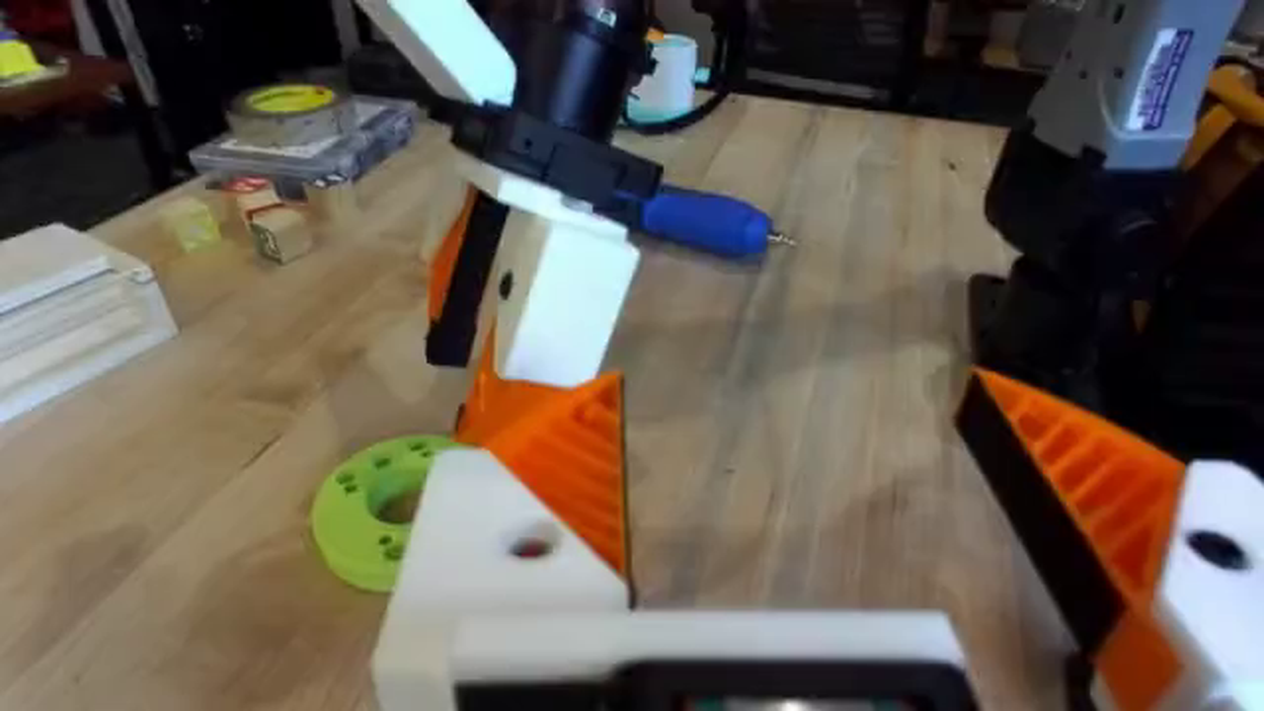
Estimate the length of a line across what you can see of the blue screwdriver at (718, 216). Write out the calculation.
Physical size ≈ 4.4 cm
Endpoints: (710, 251), (724, 196)
Apparent size = √((724 − 710)² + (251 − 196)²) = 57 px
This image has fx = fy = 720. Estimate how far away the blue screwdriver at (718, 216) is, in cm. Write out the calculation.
Depth = focal length × physical size / apparent size = 720 × 4.4 / 57 = 55.6 cm
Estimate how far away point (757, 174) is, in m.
0.721
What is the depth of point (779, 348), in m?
0.488
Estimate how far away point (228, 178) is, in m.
0.655
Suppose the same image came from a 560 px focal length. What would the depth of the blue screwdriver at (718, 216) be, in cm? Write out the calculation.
Depth = focal length × physical size / apparent size = 560 × 4.4 / 57 = 43.2 cm
